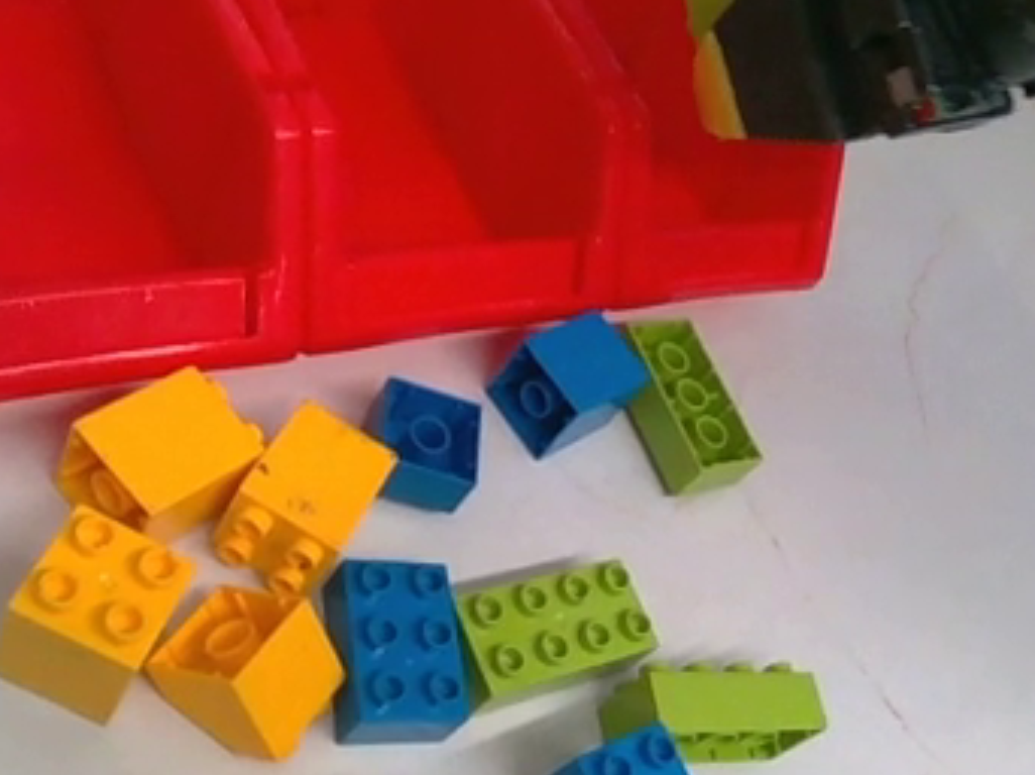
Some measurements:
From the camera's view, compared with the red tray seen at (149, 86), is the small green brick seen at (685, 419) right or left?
right
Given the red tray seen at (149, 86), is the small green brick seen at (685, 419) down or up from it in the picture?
down
